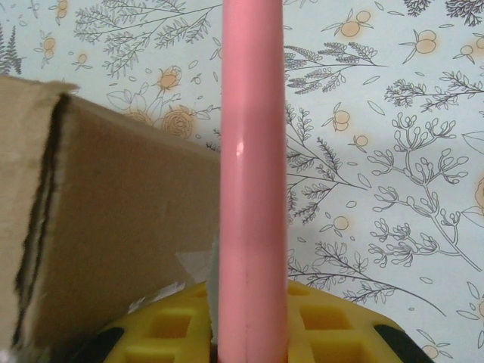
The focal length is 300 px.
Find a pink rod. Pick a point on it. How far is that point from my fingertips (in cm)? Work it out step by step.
Where the fingertips would meet: pixel (247, 293), depth ≈ 9.3 cm
Pink rod: pixel (254, 150), depth ≈ 5.4 cm
Ahead = object depth - fingertip depth = 5.4 - 9.3 = -3.9 cm
Right of the fingertips ≈ 0.1 cm
Down from the fingertips ≈ -4.1 cm
Total distance = √(ahead² + right² + down²) = √((-3.9)² + 0.1² + (-4.1)²) = 5.7 cm
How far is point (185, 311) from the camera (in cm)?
7.2
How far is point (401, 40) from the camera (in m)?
0.188
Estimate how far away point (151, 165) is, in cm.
7.5
